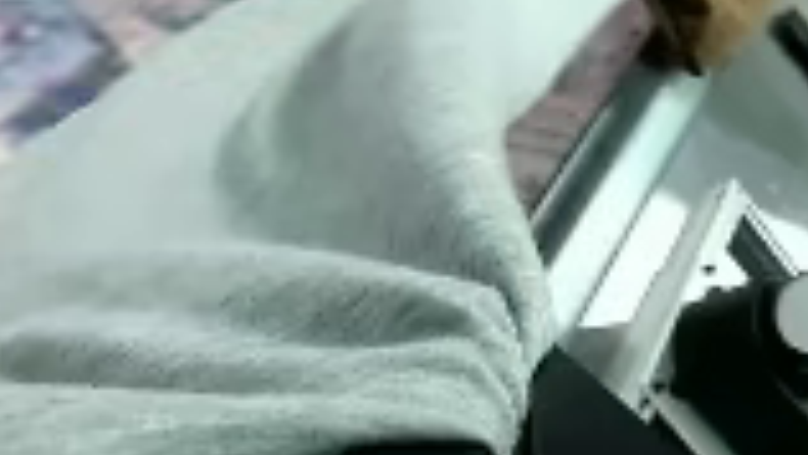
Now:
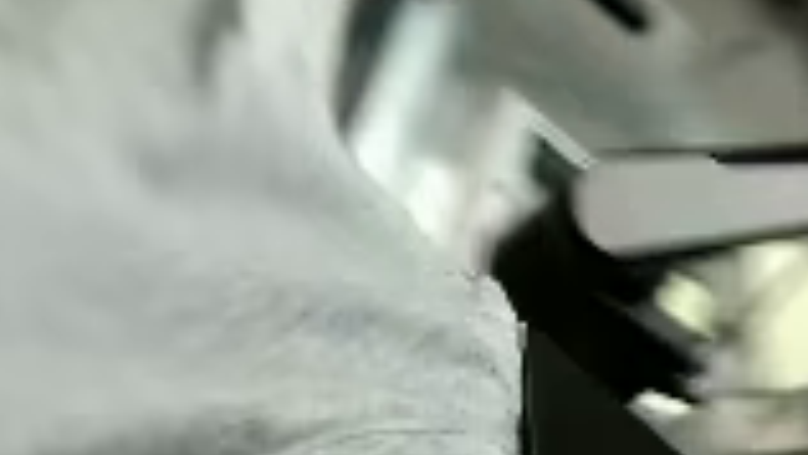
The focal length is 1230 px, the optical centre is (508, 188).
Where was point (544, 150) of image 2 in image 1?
[756, 243]
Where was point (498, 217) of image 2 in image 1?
[706, 302]
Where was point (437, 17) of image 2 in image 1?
[683, 106]
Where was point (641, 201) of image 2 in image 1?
out of view
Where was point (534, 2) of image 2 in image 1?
[769, 95]
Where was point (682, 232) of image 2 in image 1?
out of view
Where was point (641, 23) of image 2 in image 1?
out of view
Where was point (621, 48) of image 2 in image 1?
out of view
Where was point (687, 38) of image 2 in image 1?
out of view
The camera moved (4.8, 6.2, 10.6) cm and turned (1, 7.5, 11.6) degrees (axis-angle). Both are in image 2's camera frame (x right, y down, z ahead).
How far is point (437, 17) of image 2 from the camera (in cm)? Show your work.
Same point in image 1: (683, 106)
Lens distortion: small
Without the rotation = (683, 106) rotated by (-1, -7.5, -11.6) degrees = (504, 111)
Shift in y = 111 − 17 = 94 px
Pixels from centre = 111 − 188 = -77 px
Depth = (focal length × move down − pixels from centre × move ahead) ÷ shift = (1230 × 6.2 − (-77) × 10.6) ÷ 94 = (7626 − (-816.2)) ÷ 94 = 8442.2 ÷ 94 = 89.8 cm
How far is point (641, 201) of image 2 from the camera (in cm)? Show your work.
Same point in image 1: out of view, so can't triangulate
Depth ≈ 68.4 cm
